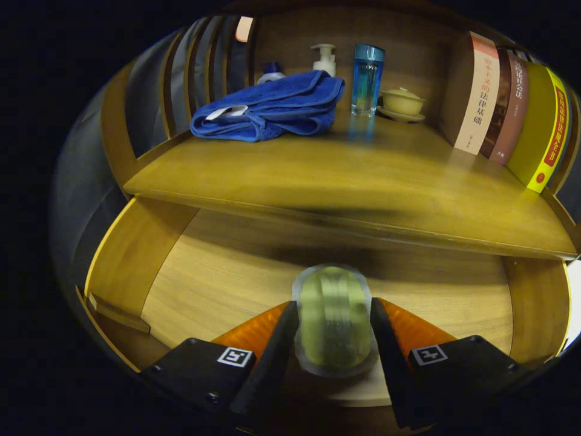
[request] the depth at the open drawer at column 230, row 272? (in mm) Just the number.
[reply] 229
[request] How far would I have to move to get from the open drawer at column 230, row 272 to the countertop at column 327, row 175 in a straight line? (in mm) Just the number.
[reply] 174
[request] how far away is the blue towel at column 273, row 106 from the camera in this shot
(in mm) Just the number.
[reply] 186
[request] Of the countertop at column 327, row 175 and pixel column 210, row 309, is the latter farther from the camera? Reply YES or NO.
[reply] YES.
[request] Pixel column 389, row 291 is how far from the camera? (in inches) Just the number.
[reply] 7
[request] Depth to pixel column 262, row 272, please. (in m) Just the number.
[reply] 0.22
